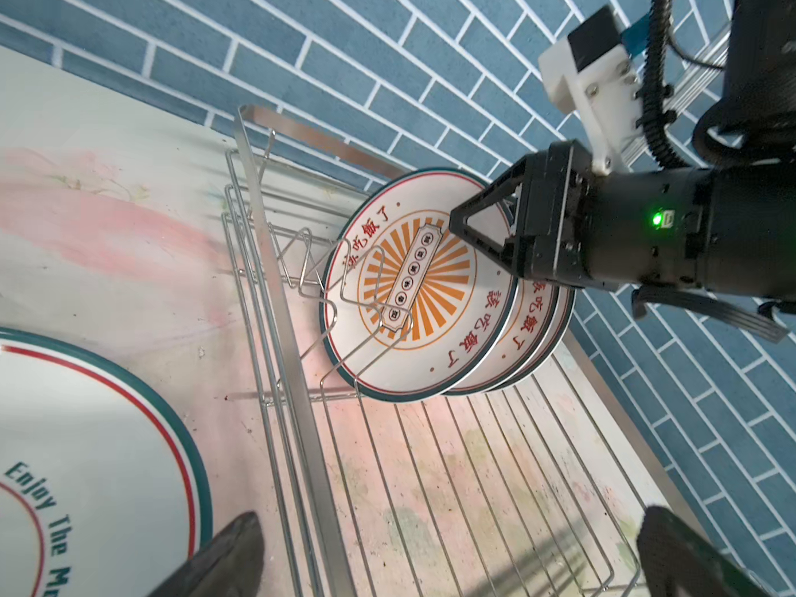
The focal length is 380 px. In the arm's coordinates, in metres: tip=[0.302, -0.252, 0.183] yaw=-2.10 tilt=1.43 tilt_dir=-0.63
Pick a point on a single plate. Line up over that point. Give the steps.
Single plate: pixel (34, 463)
Going straight down, the gripper lands: below the image
Offset right in the image ≈ -0.113 m
Offset up in the image ≈ 0.062 m
Image right, in the arm's axes = (cos(yaw), sin(yaw)) = (cos(-2.10), sin(-2.10)) = (-0.505, -0.863)
Image up, in the arm's axes = (-sin(yaw), cos(yaw)) = (0.863, -0.505)
Move = offset right × image right + offset up × image up = -0.113 × (-0.505, -0.863) + 0.062 × (0.863, -0.505) = (0.111, 0.066) m
New position = tip + move = (0.302, -0.252) + (0.111, 0.066) = (0.413, -0.186) m
Distance to move = √(0.111² + 0.066²) = 0.129 m
Lined up to begin with (within 0.02 m)? 0.129 ≥ 0.02, so no
